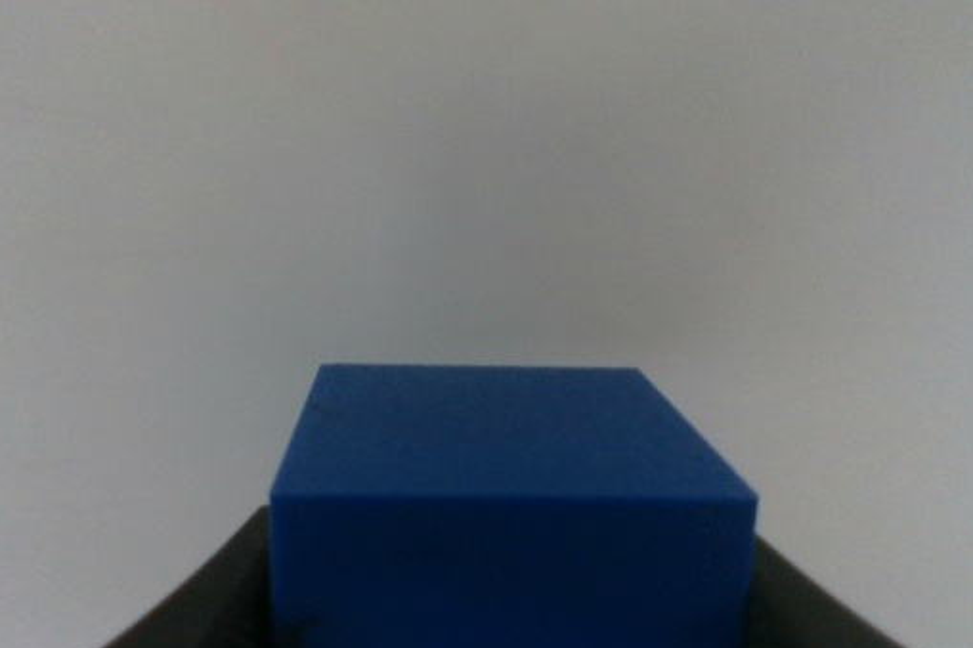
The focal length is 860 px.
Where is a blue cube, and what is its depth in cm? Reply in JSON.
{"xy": [511, 526], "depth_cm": 10.2}
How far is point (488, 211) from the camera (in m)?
0.199
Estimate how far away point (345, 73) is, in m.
0.192
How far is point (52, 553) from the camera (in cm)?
21.0
